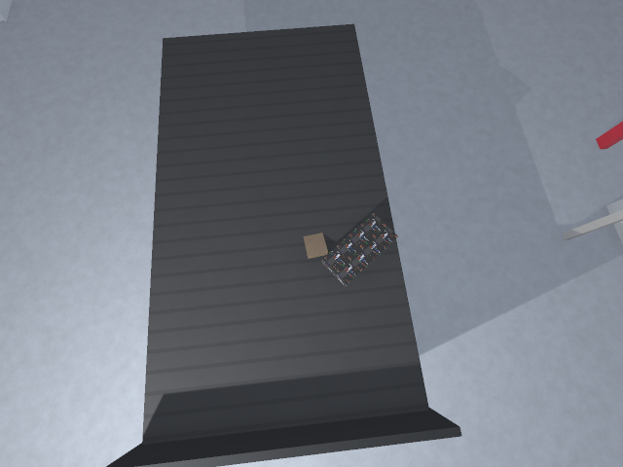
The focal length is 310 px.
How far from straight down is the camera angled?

~18 deg

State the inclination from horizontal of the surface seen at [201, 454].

~89 deg

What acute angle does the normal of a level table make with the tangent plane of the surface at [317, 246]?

~70 deg

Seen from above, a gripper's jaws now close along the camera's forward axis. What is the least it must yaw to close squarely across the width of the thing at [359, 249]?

~42 deg

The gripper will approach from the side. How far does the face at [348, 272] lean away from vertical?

~90 deg

